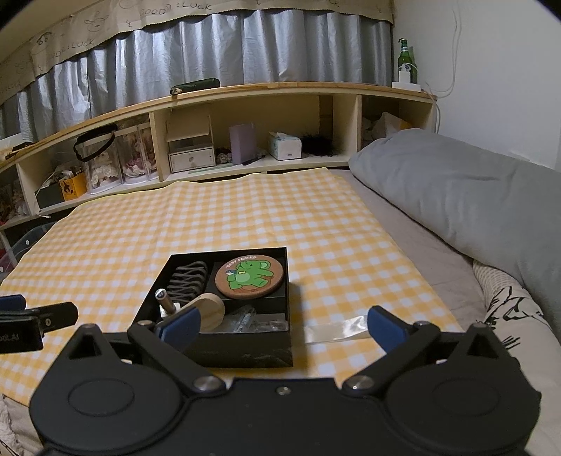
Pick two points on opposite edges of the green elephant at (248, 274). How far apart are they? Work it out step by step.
True span ≈ 6.6 cm
Edge pixels: (227, 276), (272, 272)
Apparent span = √((272 − 227)² + (276 − 272)²) = 45 px
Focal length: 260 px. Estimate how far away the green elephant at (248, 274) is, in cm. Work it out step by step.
Depth = focal length × true span ÷ apparent span = 260 × 6.6 ÷ 45 = 38.1 cm
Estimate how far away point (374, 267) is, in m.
0.457
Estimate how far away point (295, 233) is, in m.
0.565
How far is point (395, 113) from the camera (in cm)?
103.7
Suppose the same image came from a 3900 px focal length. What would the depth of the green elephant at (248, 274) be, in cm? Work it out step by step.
Depth = focal length × true span ÷ apparent span = 3900 × 6.6 ÷ 45 = 572.0 cm
